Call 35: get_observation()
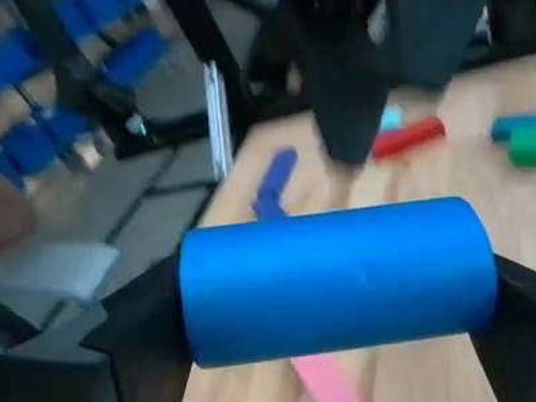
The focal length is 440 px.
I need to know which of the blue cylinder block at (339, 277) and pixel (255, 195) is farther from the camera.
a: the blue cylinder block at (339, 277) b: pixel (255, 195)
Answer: b
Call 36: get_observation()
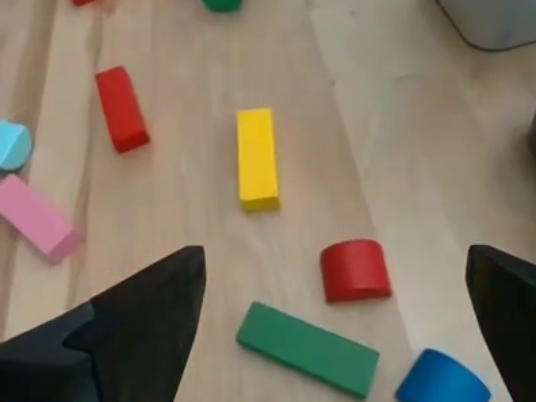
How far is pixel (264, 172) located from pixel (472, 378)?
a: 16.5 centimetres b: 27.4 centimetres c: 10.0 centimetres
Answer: a
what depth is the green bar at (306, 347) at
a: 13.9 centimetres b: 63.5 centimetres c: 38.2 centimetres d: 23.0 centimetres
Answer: d
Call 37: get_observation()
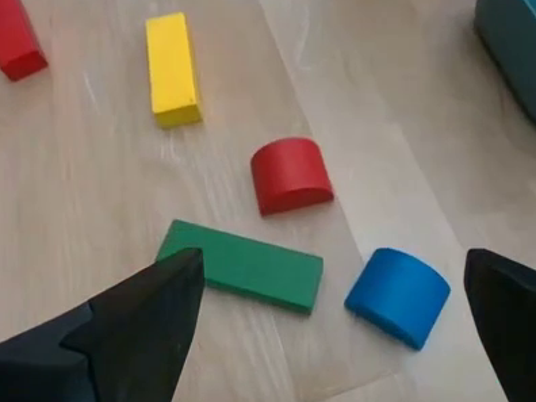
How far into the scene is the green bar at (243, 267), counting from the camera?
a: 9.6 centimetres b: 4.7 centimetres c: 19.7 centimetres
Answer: c
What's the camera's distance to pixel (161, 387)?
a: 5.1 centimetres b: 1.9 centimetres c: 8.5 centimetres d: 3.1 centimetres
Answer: c
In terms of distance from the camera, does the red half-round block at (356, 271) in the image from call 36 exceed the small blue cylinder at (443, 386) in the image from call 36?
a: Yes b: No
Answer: a
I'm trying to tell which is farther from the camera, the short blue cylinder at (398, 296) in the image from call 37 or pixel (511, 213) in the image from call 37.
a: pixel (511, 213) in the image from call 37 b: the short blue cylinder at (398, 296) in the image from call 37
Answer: a
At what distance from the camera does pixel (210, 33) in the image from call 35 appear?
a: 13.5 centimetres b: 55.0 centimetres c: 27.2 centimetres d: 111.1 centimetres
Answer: b
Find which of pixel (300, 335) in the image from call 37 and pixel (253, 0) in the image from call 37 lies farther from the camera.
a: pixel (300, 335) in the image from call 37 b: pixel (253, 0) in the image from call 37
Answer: b
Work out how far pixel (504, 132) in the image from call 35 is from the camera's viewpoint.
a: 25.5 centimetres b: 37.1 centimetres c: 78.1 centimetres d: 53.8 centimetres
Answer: b
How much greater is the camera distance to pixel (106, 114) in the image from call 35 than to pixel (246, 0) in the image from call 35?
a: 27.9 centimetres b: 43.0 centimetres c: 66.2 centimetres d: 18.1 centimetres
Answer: d
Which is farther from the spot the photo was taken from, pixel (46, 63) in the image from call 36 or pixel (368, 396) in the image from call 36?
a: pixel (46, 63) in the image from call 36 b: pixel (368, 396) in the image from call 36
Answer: a
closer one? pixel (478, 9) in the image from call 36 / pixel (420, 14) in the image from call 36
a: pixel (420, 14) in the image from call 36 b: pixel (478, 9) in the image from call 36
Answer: b
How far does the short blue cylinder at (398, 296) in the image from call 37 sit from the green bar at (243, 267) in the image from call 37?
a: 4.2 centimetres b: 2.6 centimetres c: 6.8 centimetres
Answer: c
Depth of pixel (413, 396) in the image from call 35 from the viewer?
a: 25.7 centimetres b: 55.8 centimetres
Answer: a
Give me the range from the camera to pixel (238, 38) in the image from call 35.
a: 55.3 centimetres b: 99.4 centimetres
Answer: a
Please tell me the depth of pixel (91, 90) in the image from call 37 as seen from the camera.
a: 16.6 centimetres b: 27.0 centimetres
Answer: b
